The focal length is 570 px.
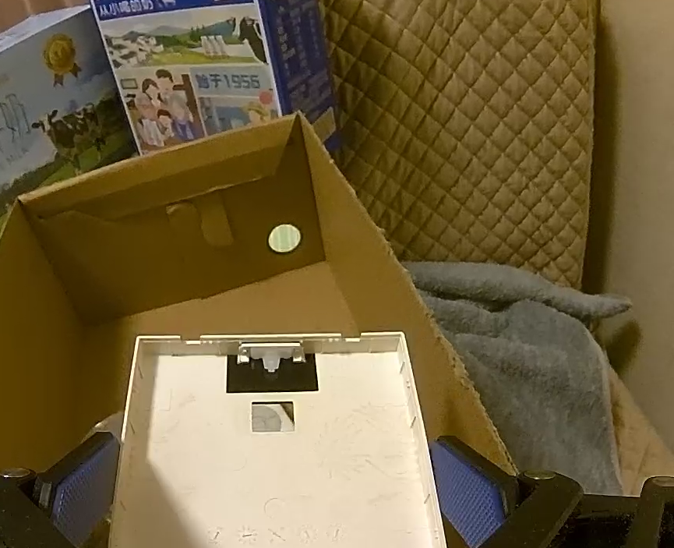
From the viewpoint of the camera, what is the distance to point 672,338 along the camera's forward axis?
73.4 centimetres

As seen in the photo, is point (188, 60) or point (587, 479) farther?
point (587, 479)

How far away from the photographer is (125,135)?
667 mm

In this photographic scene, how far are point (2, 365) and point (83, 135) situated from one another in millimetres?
402

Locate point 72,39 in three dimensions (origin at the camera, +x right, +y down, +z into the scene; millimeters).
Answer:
(-286, -266, 565)

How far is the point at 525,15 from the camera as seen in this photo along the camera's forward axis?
0.621 m

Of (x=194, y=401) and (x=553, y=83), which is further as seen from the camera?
(x=553, y=83)

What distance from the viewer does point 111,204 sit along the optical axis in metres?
0.382

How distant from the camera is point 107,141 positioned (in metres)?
0.644

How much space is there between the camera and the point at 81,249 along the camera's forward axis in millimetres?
396

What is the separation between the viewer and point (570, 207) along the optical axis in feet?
2.478

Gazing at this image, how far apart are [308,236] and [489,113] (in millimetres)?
353

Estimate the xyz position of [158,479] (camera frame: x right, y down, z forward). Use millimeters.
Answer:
(-43, 50, 133)

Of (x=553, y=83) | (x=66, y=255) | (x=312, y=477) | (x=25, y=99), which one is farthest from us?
(x=553, y=83)

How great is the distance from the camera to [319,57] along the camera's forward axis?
551 millimetres

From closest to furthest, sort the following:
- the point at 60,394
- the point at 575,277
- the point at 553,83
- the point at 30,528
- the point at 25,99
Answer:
1. the point at 30,528
2. the point at 60,394
3. the point at 25,99
4. the point at 553,83
5. the point at 575,277

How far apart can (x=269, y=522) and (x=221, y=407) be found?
0.118 feet

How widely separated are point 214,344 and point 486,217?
63.5cm

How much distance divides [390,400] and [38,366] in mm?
263

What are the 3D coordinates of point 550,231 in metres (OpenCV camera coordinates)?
(0.295, -0.060, 0.769)

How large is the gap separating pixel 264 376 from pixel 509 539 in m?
0.100

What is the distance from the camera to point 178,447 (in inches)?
5.53

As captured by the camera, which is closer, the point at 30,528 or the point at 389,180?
the point at 30,528
